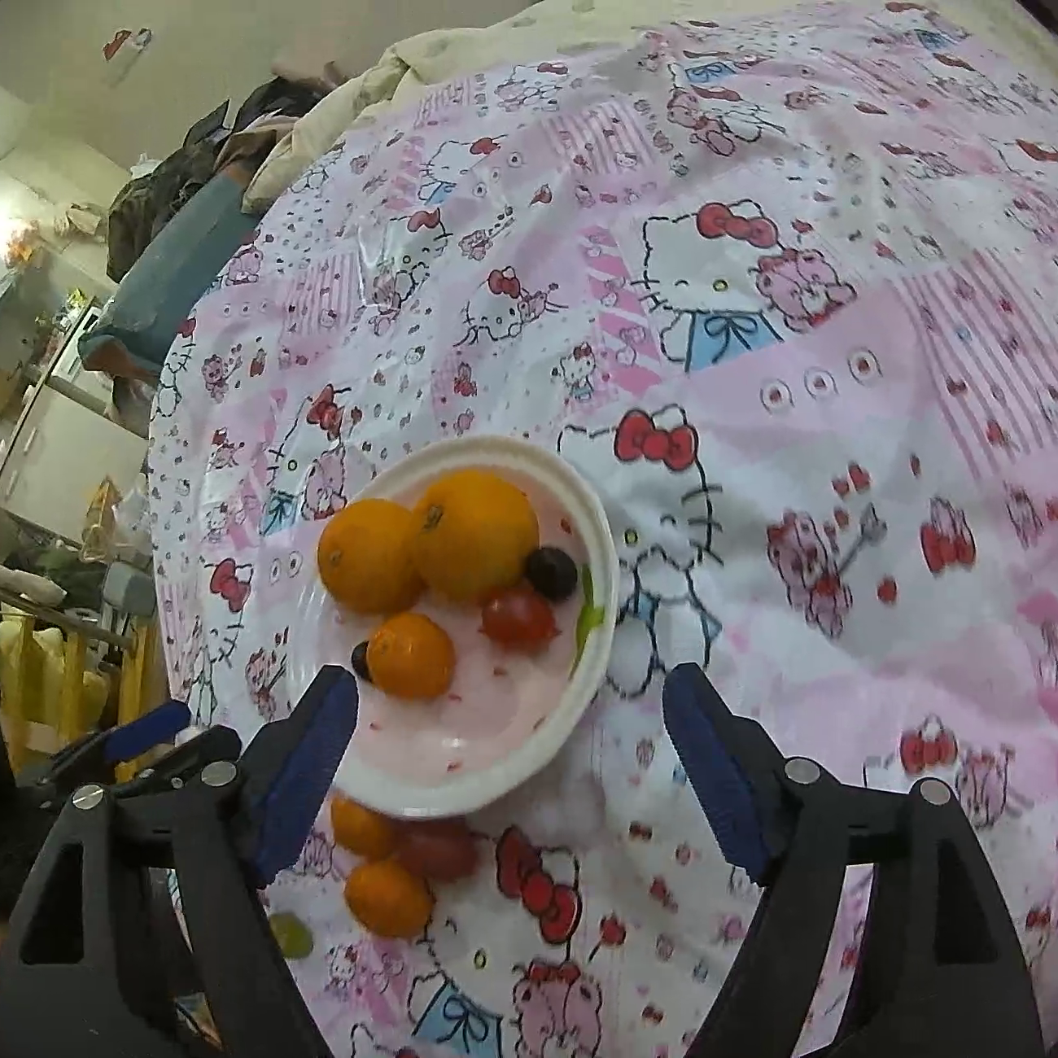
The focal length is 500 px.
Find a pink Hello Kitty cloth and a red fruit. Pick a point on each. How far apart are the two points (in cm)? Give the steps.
Pink Hello Kitty cloth: pixel (825, 288), depth ≈ 18.7 cm
Red fruit: pixel (518, 618), depth ≈ 21.6 cm
Gap across the image ≈ 21.7 cm
Depth gap = 21.6 - 18.7 = 2.9 cm
Total distance = √(gap across the image² + depth gap²) = √(21.7² + 2.9²) = 21.9 cm
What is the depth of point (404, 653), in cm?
22.5
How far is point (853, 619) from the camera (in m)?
0.16
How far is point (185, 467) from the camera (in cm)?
45.2
